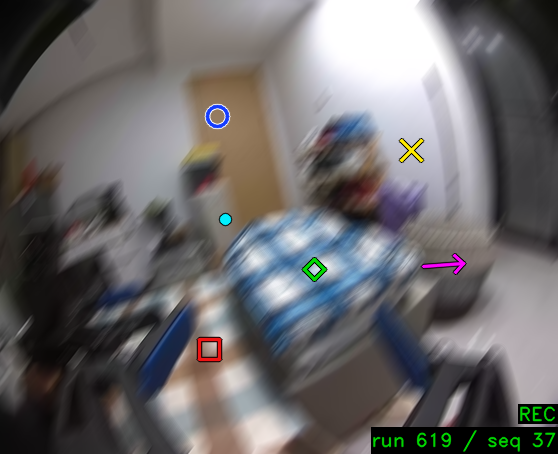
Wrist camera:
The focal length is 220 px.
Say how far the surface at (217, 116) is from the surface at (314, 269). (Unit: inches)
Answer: around 81.9in
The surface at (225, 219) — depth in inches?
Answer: around 67.5in
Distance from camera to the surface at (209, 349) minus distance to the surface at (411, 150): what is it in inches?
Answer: around -22.0in
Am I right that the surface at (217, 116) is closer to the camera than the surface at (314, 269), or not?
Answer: no
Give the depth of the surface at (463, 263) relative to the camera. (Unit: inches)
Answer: around 21.9in
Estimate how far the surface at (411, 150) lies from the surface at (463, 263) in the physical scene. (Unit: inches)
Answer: around 27.0in
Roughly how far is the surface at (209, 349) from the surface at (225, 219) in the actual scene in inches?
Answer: around 56.4in
